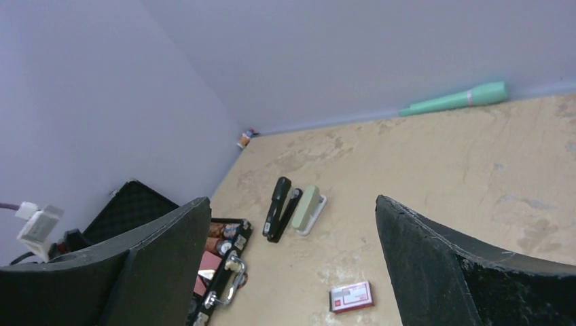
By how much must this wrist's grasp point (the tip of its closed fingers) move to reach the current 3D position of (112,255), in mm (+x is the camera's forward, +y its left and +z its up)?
(-72, 46, 3)

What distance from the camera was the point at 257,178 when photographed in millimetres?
895

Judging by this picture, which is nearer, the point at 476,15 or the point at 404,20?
the point at 476,15

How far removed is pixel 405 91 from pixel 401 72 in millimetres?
55

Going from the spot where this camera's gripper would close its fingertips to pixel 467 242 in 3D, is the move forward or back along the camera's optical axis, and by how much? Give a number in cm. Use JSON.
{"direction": "back", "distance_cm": 6.1}

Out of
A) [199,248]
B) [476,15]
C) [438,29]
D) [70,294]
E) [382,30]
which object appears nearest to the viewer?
[70,294]

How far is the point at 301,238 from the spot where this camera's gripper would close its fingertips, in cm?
51.4

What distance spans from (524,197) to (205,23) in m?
0.84

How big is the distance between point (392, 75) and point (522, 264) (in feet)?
2.34

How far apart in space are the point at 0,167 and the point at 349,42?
32.16 inches

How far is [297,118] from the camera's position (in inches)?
38.32

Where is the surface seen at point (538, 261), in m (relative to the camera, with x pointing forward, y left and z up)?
(0.075, -0.063, -0.024)

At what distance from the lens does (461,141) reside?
601 millimetres

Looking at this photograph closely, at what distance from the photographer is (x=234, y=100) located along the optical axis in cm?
104.2

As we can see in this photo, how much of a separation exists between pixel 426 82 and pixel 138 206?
0.80m

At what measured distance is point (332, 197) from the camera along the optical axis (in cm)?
67.9

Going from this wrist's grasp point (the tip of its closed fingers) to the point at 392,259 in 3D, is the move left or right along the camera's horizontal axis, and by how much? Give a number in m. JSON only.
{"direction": "right", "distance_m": 0.043}

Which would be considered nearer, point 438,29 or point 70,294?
point 70,294

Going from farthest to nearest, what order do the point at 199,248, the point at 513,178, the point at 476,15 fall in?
the point at 476,15 > the point at 513,178 > the point at 199,248

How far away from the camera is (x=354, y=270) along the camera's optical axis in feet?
1.73

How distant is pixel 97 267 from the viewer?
0.07m

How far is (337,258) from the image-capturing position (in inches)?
22.15

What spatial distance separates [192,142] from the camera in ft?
3.21

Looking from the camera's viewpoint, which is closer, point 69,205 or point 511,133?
point 511,133

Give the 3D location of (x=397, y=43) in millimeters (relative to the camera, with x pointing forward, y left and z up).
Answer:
(644, -229, 272)

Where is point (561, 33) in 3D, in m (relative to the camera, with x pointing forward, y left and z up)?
(0.511, -0.468, 0.233)

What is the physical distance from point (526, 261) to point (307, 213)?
0.57 meters
